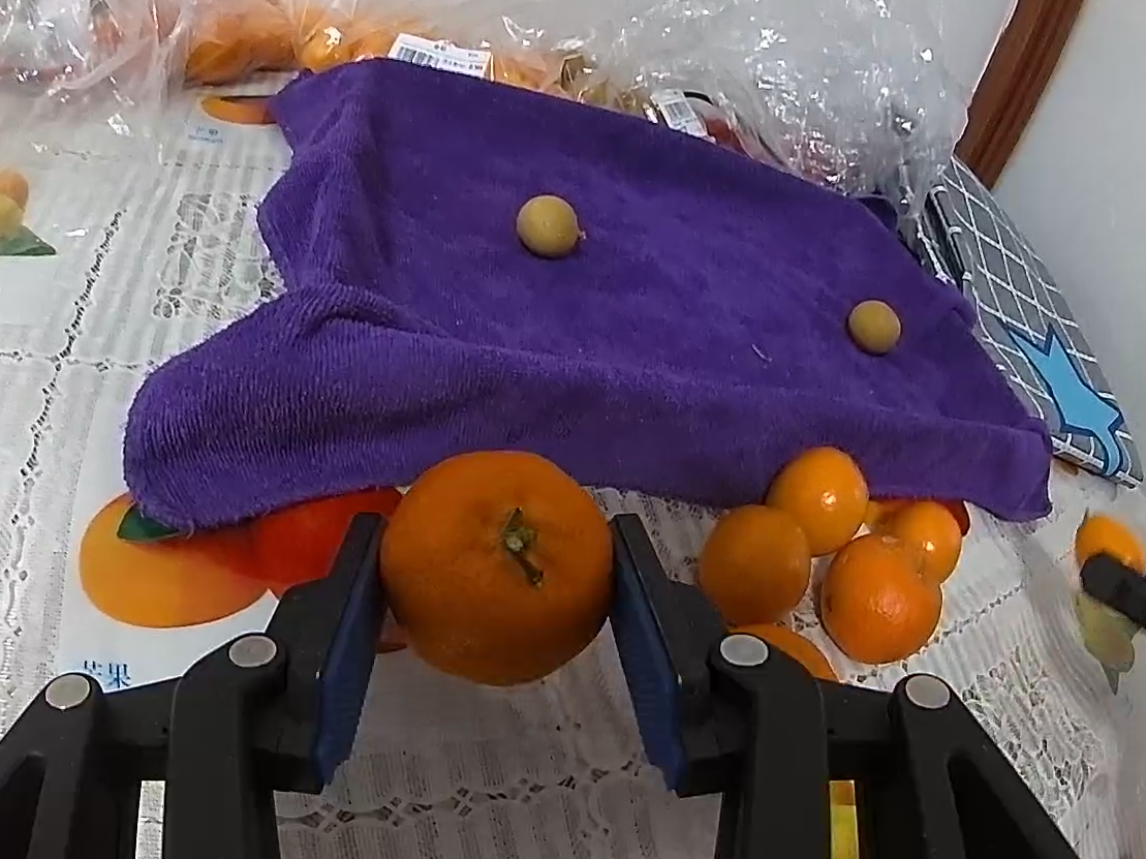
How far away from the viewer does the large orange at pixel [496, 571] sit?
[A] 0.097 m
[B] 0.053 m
[A]
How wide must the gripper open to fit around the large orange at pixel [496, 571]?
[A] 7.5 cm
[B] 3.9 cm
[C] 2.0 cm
[B]
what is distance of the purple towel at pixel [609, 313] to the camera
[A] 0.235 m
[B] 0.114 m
[A]
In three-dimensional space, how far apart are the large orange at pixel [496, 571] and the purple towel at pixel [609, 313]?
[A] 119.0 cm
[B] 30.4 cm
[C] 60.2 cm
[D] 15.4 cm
[D]
